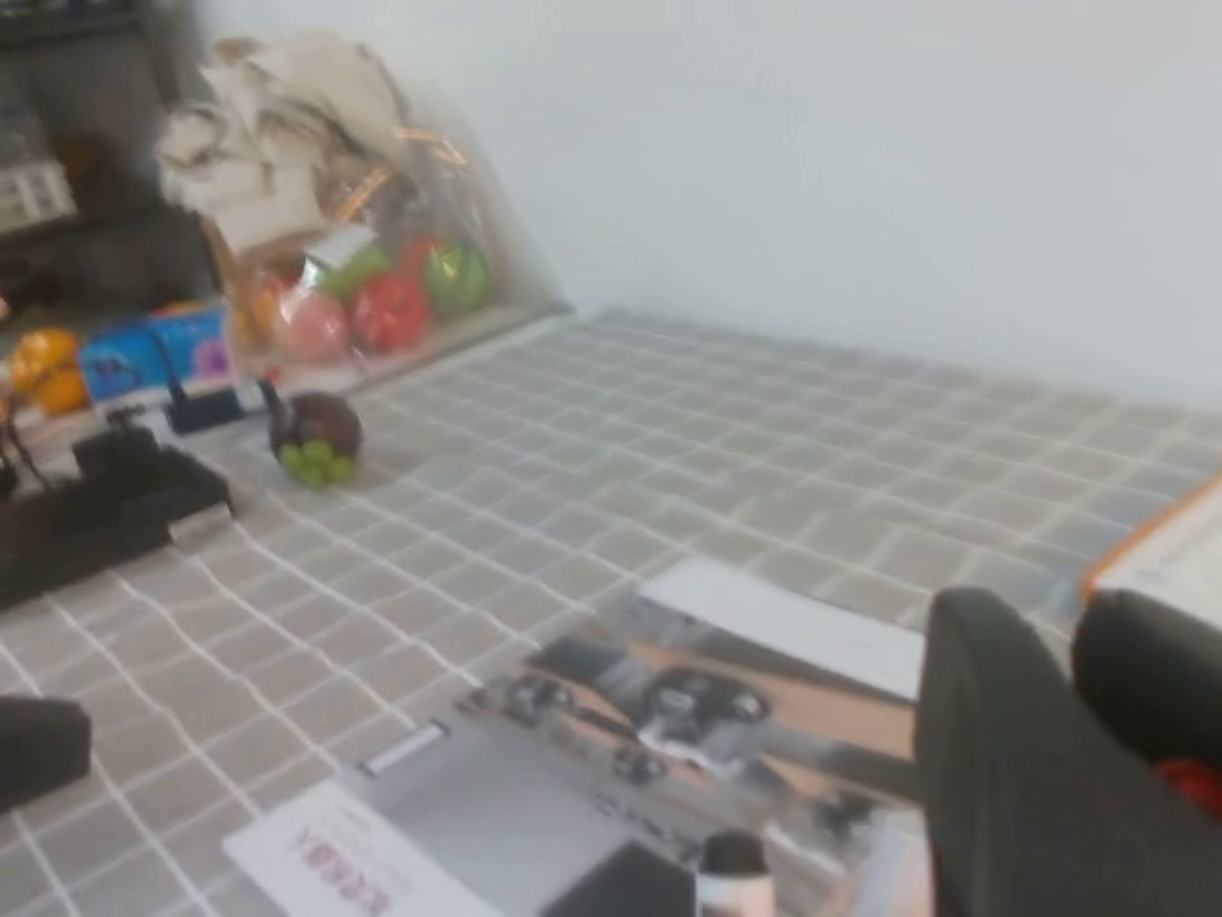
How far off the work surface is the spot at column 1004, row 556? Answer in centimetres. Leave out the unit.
0
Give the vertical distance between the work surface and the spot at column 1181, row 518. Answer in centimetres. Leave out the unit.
3
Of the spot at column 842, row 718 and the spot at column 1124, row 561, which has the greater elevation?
spot at column 1124, row 561
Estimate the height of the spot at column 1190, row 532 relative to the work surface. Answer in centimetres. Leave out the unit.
3
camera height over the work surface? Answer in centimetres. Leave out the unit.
31
